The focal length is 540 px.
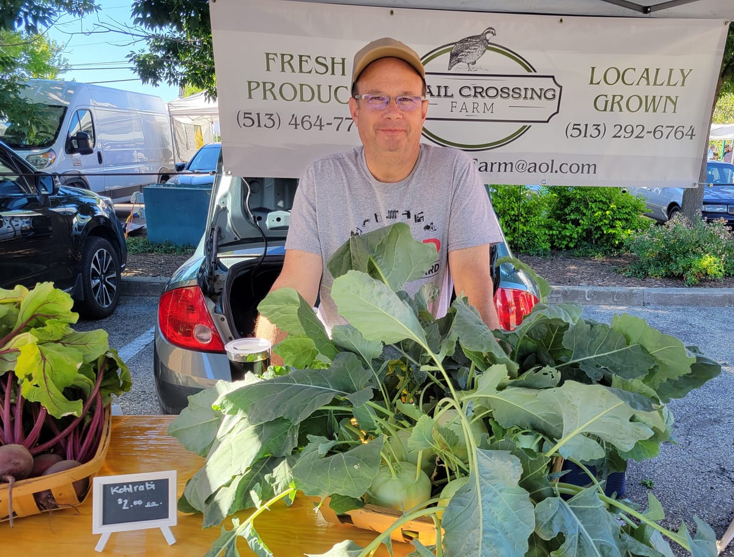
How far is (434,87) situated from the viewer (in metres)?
3.03

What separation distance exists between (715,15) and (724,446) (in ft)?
8.61

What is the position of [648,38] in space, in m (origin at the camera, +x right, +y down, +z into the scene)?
(1.54, -1.31, 2.94)

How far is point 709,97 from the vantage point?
10.0 ft

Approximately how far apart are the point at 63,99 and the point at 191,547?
12594 millimetres

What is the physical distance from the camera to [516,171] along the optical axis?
3240 mm

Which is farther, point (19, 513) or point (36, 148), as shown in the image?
point (36, 148)

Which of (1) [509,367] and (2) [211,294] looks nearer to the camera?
(1) [509,367]

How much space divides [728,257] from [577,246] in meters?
2.13

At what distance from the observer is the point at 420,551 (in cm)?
84

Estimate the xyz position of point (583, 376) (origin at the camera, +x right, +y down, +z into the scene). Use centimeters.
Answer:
(48, 22, 119)

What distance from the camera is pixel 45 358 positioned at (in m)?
1.33

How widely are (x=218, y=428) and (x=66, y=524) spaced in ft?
1.51

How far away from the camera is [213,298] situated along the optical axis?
2.84 m

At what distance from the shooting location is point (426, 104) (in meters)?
2.17

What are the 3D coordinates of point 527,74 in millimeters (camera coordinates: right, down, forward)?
(902, -1148, 3021)

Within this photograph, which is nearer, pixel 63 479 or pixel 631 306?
pixel 63 479

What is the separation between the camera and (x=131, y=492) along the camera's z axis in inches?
47.7

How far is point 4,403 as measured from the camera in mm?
1339

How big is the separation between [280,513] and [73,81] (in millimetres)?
12992

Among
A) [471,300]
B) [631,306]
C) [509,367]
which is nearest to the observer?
[509,367]

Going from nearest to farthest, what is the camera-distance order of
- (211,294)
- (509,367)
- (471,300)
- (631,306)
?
1. (509,367)
2. (471,300)
3. (211,294)
4. (631,306)

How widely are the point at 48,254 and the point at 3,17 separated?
283 centimetres
